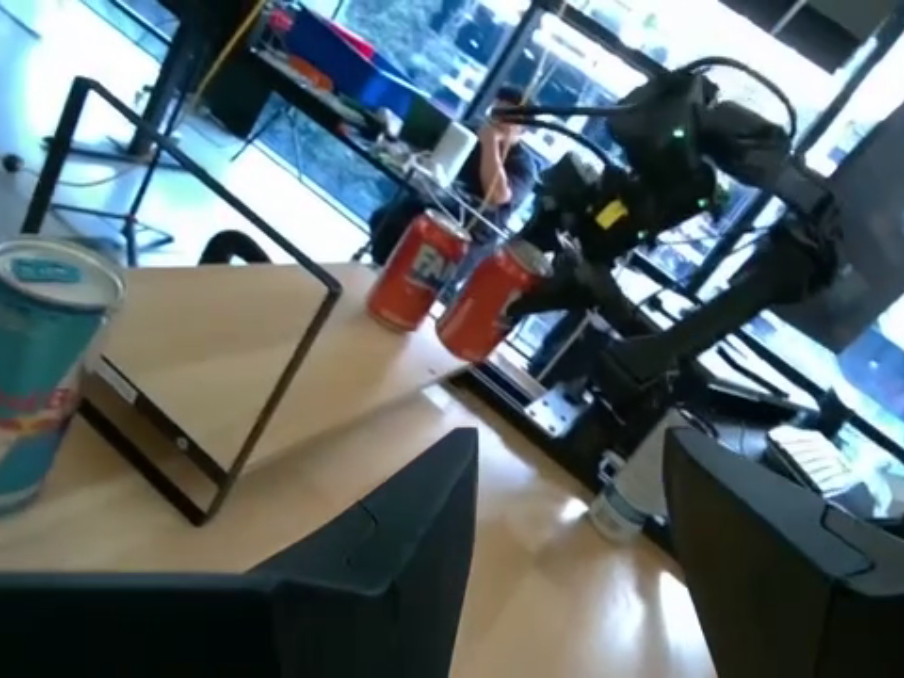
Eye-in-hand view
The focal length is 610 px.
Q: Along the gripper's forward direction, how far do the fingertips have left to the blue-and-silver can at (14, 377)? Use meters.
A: 0.141
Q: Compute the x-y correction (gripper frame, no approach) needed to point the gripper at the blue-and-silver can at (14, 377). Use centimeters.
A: left 22.4, down 4.6
